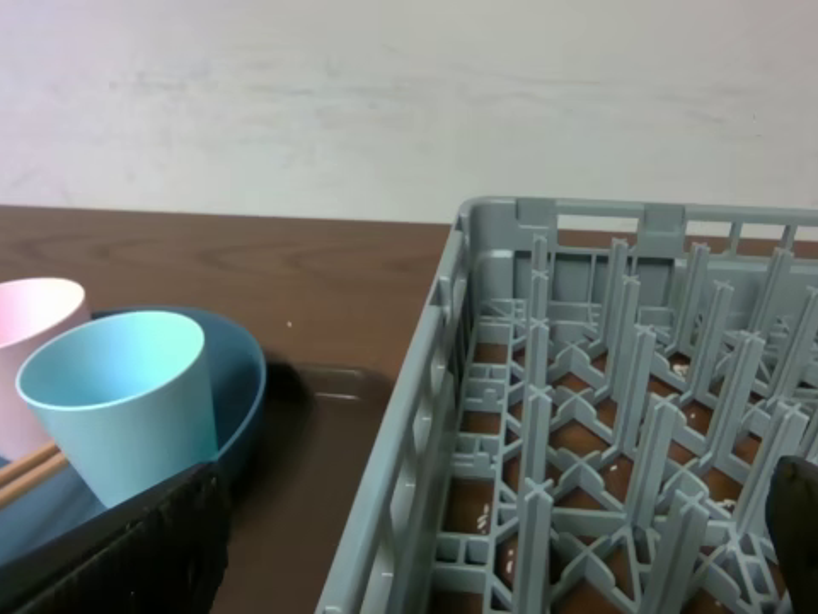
fingertip-to-light blue cup lateral offset (m; count right as positive) = -0.194
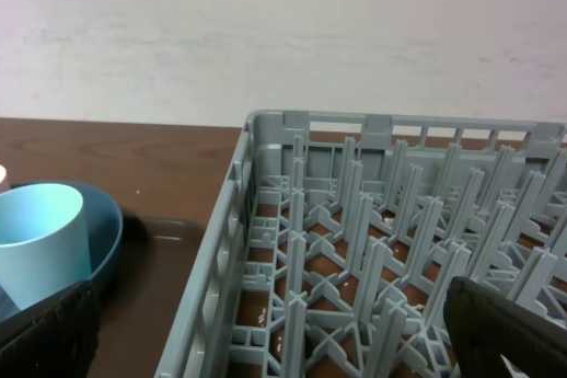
fingertip-to-light blue cup lateral offset (m; count right as positive) = -0.194
